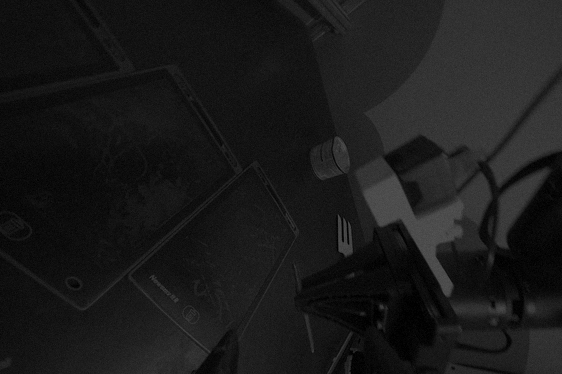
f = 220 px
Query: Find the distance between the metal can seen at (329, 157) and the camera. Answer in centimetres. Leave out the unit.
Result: 44.4
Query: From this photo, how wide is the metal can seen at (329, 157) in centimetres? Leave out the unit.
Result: 8.9
